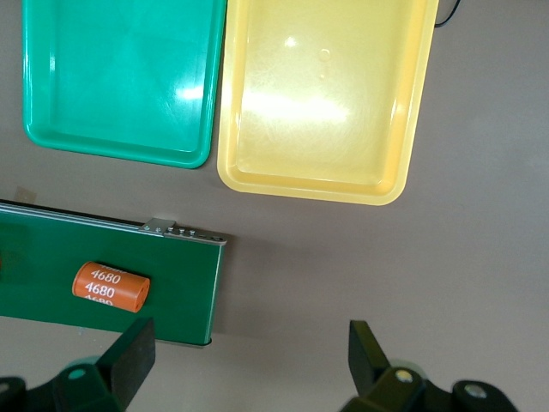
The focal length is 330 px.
Question: Assess: is the orange cylinder too wide for a finger spread of 9 centimeters?
Answer: no

Question: What horizontal direction, left or right, takes the yellow tray @ (324,75) to the orange cylinder in this picture?
Answer: left

Question: Horizontally in the photo, is the path from the yellow tray @ (324,75) to the green tray @ (46,245) to the right or to the left?
Answer: left

Question: On the screen, which way vertically is the yellow tray @ (324,75) from the green tray @ (46,245)? Up or down?
Answer: up

Question: To place the orange cylinder at the yellow tray @ (324,75), would a person move it down or up in the picture?
Answer: up

